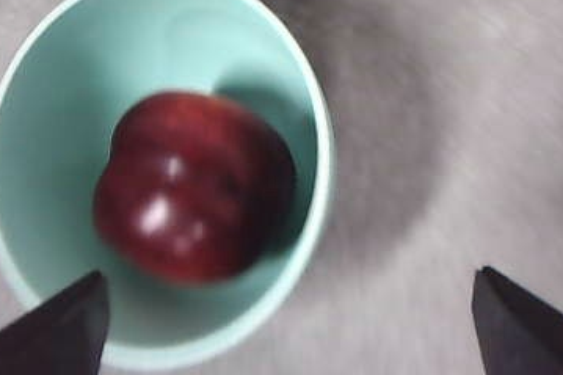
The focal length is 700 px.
gripper-frame up/down to the teal bowl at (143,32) (cm) ... 1.1 up
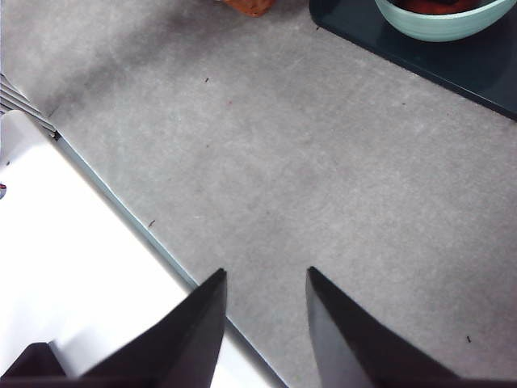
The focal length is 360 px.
gripper-frame up/down to the dark tray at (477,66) (cm) ... 6.1 up
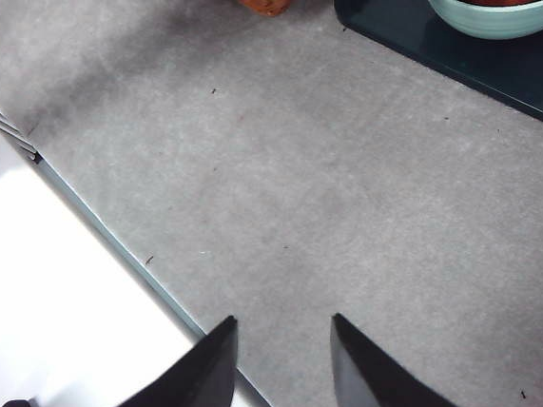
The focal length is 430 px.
gripper-frame up/down to the dark tray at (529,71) (cm) ... 6.5 up
